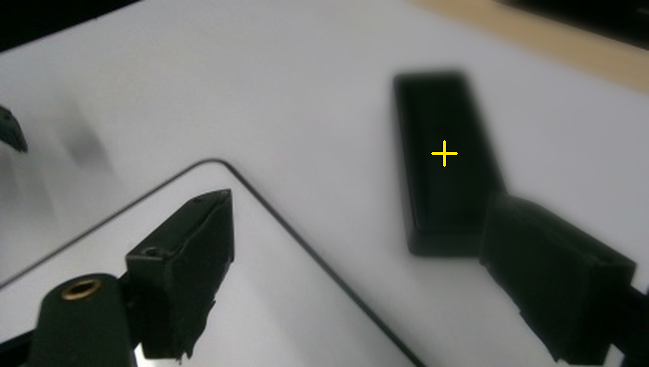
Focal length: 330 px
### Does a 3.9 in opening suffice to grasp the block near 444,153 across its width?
Yep

